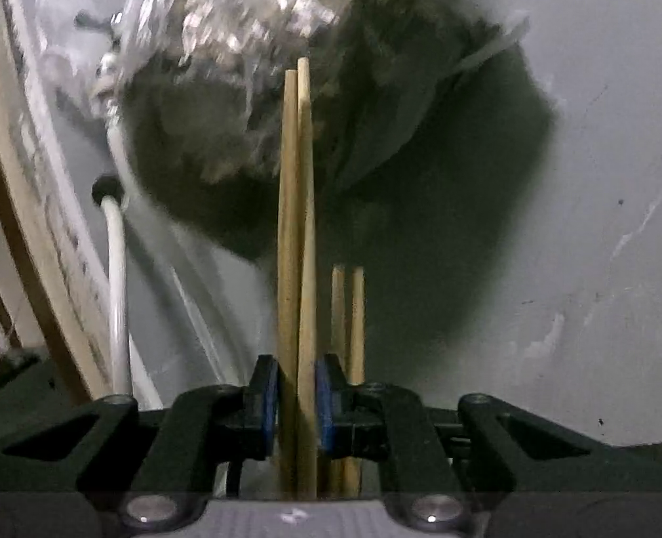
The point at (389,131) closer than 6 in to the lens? No
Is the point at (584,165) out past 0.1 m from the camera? Yes
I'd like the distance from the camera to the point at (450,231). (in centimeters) Looks like 37.0 cm.
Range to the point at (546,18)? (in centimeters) The depth is 27.1 cm.
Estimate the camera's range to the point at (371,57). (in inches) 9.0 in from the camera.
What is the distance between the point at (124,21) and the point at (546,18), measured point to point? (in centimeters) That's roughly 27.5 cm.
